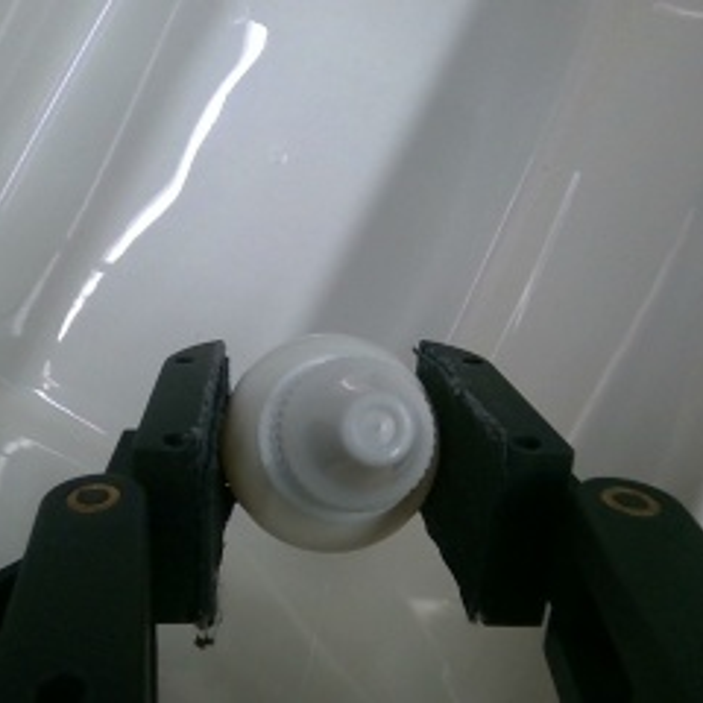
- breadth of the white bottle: 2.9 cm
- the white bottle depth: 8.0 cm
